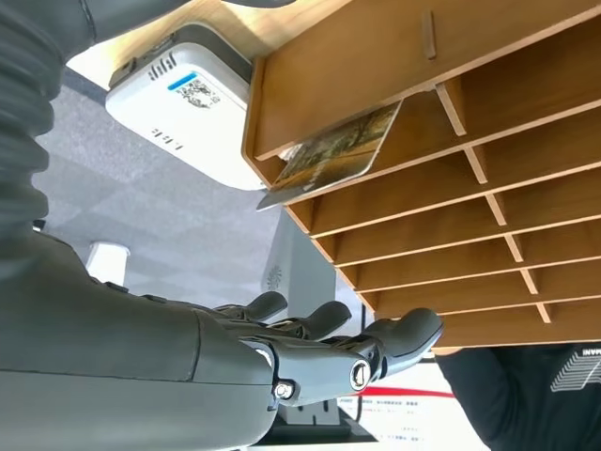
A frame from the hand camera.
Please compare the spot at (408, 238) and the spot at (597, 423) and say which is nearer to the camera. the spot at (408, 238)
Say the depth of the spot at (550, 242). Answer in centimeters. approx. 19 cm
Which is closer to the camera if you compare the spot at (588, 433) and the spot at (308, 29)? the spot at (308, 29)
